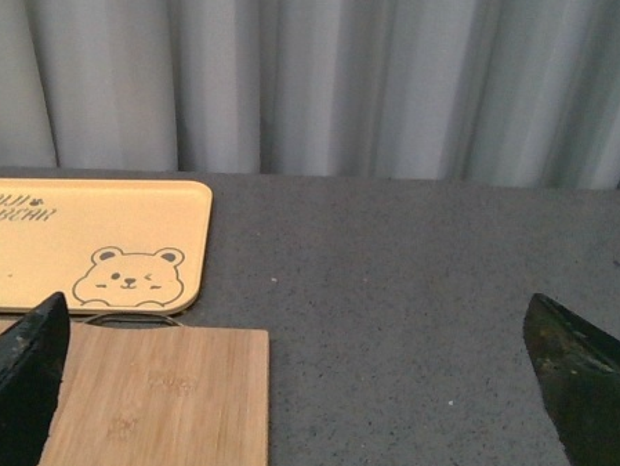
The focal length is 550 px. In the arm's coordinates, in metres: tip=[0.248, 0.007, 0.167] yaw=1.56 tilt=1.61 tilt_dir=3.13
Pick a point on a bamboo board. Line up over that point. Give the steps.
Bamboo board: at (149, 426)
Spot straight below the gripper: below the picture
Error right in the picture ≈ -0.079 m
Error up in the picture ≈ 0.177 m
Picture right, in the arm's axes = (cos(yaw), sin(yaw)) = (cos(1.56), sin(1.56)) = (0.011, 1.000)
Picture up, in the arm's axes = (-sin(yaw), cos(yaw)) = (-1.000, 0.011)
Move = error right · picture right + error up · picture up = -0.079 · (0.011, 1.000) + 0.177 · (-1.000, 0.011) = (-0.178, -0.077) m
Goal = tip + move = (0.248, 0.007) + (-0.178, -0.077) = (0.070, -0.070) m
Distance to move = √((-0.178)² + (-0.077)²) = 0.194 m
Lined up to begin with (within 0.02 m)? 0.194 ≥ 0.02, so no
